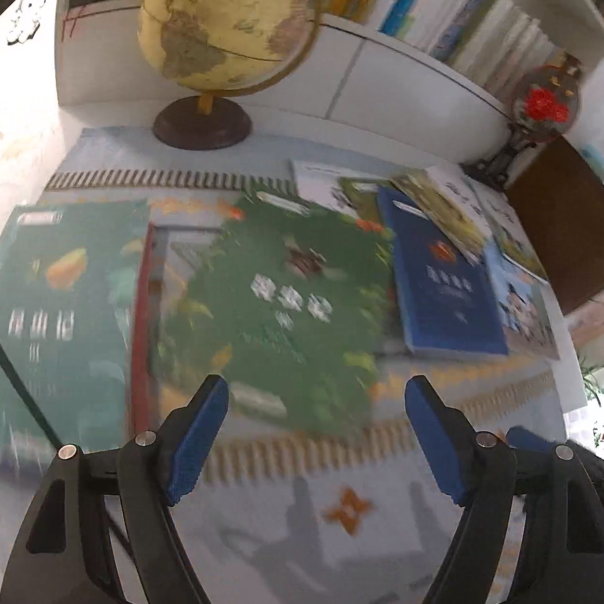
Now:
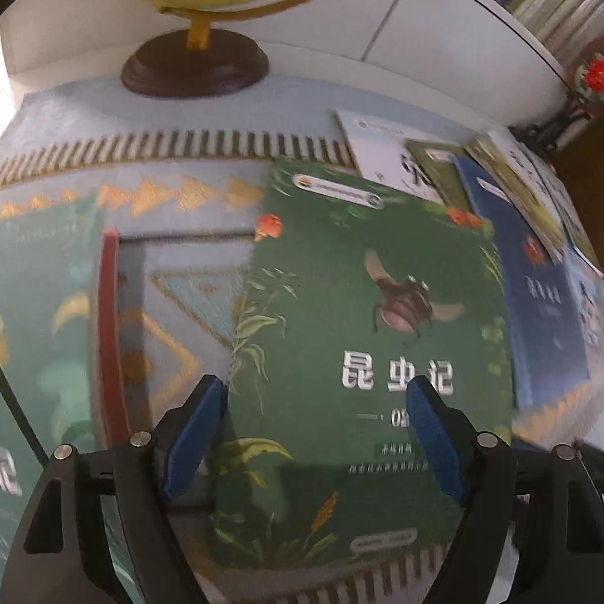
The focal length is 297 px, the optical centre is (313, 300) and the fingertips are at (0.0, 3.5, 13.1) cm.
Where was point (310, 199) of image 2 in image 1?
[264, 206]
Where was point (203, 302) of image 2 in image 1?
[196, 259]
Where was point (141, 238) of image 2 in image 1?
[166, 227]
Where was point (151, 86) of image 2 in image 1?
[173, 139]
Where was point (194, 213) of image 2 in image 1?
[196, 217]
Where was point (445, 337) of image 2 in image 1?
[328, 285]
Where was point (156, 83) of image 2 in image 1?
[176, 137]
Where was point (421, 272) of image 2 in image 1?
[325, 252]
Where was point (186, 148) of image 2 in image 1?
[194, 182]
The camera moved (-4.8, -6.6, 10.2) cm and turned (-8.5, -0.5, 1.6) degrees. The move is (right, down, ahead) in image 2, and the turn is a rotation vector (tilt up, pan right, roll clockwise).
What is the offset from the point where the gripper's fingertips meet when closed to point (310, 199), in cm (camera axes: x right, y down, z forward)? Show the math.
In image 1: (264, 206)
Lens distortion: too large to triangulate
Depth: about 15.4 cm
Right of the camera: about -0.2 cm
Down from the camera: about -5.5 cm
From the fingertips = (right, down, depth) - fingertips = (-0.2, -5.5, 15.4) - (0.0, 3.5, 13.1) = (-0.2, -9.0, 2.3) cm
Is that point where the fingertips would close? no
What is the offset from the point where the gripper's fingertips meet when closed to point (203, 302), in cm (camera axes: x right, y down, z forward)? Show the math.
In image 1: (196, 259)
Lens distortion: small
Without the rotation = (196, 259) rotated by (8.5, 0.5, -1.6) degrees = (194, 216)
Shift in y = 216 - 302 = -86 px
Pixels from centre = 216 - 300 = -84 px
Depth = (focal length * move down - pixels from centre * move ahead) / shift = (297 * (-6.6) - (-84) * 10.2) / (-86) = (-1960.2 - (-856.8)) / (-86) = -1103.4 / (-86) = 12.8 cm
Right of the camera: about -5.0 cm
Down from the camera: about 0.0 cm
From the fingertips = (right, down, depth) - fingertips = (-5.0, 0.0, 12.8) - (0.0, 3.5, 13.1) = (-5.0, -3.5, -0.3) cm
Is that point where the fingertips would close? no
